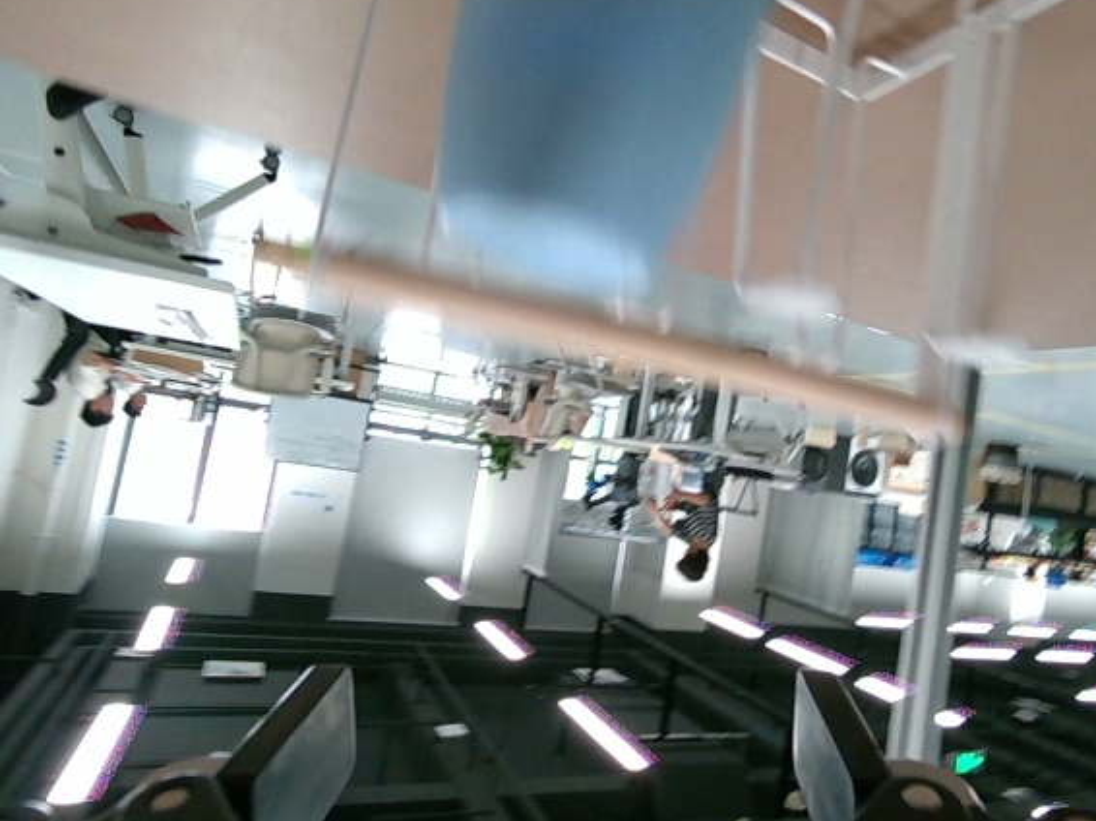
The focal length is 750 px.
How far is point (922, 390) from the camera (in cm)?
28.4
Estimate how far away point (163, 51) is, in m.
0.454
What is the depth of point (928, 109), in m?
0.387
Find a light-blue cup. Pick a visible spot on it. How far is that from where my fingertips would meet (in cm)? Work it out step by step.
Where the fingertips would meet: pixel (578, 681), depth ≈ 16.4 cm
Light-blue cup: pixel (603, 99), depth ≈ 17.9 cm
Forward = object depth − fingertip depth = 17.9 − 16.4 = 1.5 cm
Right of the fingertips ≈ 0.5 cm
Down from the fingertips ≈ -13.4 cm
Straight-line distance = √(forward² + right² + down²) = √(1.5² + 0.5² + (-13.4)²) = 13.5 cm
